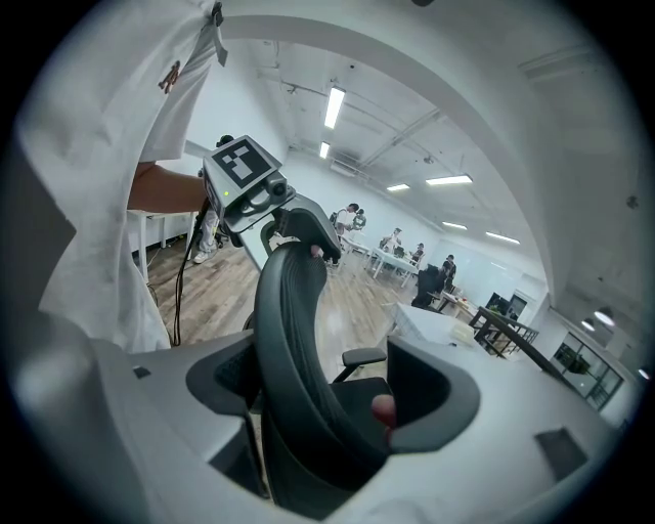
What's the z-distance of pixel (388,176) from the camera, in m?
5.43 m
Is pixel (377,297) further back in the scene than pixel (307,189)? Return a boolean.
False
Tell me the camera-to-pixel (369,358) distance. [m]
0.65 m
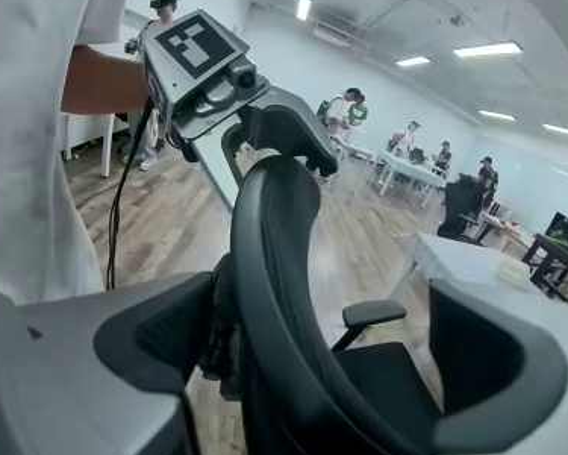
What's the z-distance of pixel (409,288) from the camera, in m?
1.97 m
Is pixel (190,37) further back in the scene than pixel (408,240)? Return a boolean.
False
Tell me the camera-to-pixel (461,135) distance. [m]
5.05 m
